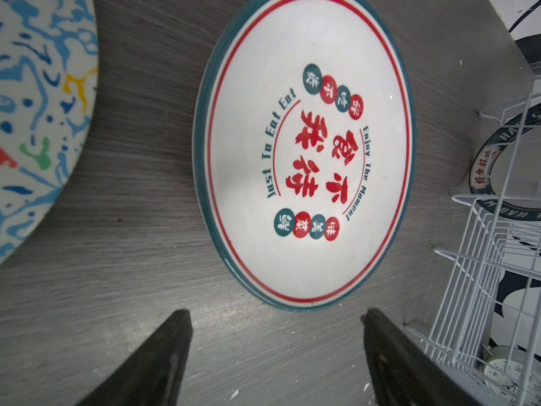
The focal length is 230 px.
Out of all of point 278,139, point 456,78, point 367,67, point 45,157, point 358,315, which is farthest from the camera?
point 456,78

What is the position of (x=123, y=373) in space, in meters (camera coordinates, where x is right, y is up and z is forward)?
(-0.040, -0.043, 0.064)

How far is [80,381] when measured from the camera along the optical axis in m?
0.13

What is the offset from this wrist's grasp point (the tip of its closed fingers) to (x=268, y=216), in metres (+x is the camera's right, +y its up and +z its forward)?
(-0.002, 0.039, 0.056)

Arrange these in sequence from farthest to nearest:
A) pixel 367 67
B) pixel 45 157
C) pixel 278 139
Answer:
pixel 367 67
pixel 278 139
pixel 45 157

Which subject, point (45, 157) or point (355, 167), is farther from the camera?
point (355, 167)

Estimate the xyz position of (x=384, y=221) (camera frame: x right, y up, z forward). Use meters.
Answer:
(0.107, -0.016, 0.209)

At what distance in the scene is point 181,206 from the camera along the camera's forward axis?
0.14m

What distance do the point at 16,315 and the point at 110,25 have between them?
0.14 meters

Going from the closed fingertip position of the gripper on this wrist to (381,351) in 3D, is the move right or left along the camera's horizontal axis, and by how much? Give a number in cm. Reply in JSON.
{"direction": "right", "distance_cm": 3.8}

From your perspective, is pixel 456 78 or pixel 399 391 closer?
pixel 399 391

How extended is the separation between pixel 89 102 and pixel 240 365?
18.7cm

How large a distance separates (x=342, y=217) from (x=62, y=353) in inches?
7.58

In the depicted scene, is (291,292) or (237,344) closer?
(291,292)

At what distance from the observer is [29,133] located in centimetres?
9.7

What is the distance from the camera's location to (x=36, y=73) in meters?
0.10

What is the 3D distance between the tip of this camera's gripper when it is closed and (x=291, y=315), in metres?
0.12

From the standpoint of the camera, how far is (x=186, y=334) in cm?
9.7

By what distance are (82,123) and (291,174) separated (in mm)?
114

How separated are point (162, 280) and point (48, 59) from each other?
0.374ft

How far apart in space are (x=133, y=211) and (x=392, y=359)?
0.13 metres

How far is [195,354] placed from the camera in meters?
0.16

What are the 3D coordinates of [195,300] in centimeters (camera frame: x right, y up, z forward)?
(-4.9, -6.1, 15.5)

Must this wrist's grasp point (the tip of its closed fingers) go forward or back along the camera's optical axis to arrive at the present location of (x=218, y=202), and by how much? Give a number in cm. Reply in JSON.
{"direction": "forward", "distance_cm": 1.9}

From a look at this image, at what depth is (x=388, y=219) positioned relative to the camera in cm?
21.0

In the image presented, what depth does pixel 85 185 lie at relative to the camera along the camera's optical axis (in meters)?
0.12

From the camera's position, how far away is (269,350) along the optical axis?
0.20m
